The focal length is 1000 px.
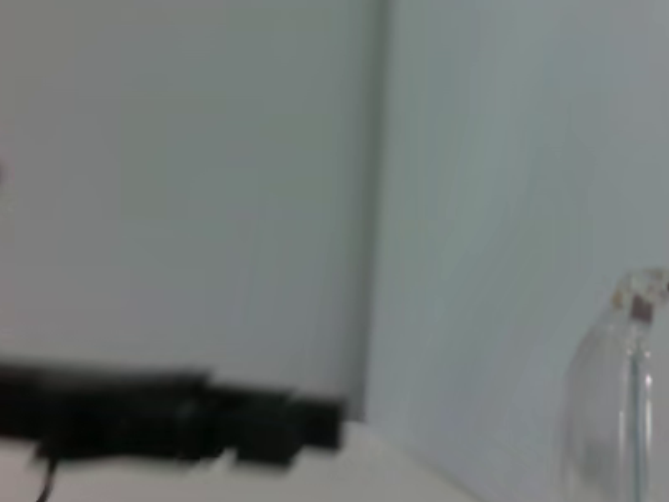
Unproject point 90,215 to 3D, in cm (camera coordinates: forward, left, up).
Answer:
(79.6, 19.4, 2.8)

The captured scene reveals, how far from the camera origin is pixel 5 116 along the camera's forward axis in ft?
2.468

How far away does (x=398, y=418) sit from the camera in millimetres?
894

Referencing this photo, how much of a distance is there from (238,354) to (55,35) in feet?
1.017

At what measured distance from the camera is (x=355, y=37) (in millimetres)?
863

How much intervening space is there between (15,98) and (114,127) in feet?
0.254

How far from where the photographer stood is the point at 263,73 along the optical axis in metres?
0.833

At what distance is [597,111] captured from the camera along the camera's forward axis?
0.667 m

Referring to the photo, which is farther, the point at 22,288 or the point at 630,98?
the point at 22,288

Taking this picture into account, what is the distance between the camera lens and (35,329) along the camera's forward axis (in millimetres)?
797

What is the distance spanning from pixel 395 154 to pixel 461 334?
0.598ft

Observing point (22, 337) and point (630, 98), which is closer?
point (630, 98)

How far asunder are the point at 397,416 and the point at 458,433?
0.092 m

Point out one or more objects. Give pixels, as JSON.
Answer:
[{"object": "clear glasses", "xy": [608, 446]}]

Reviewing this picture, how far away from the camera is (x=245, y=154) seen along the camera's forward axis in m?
0.841

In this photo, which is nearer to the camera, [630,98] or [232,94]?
[630,98]

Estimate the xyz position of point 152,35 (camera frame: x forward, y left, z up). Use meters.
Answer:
(0.787, 0.144, 0.171)

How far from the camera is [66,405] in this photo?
371 millimetres
